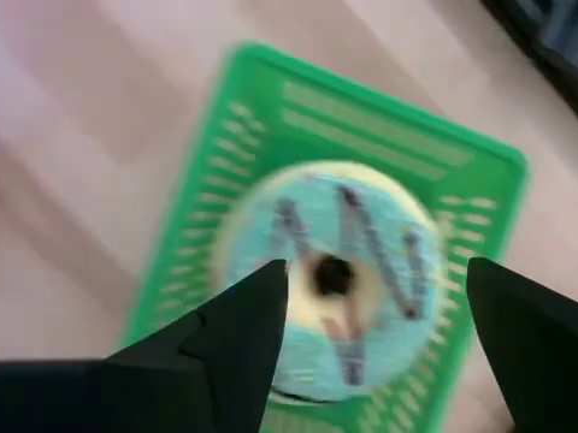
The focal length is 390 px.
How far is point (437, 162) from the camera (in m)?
0.14
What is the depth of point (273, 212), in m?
0.13
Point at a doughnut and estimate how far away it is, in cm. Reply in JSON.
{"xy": [329, 217], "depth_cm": 13.4}
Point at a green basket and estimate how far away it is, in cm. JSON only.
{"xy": [292, 114], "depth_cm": 13.8}
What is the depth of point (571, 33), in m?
0.17
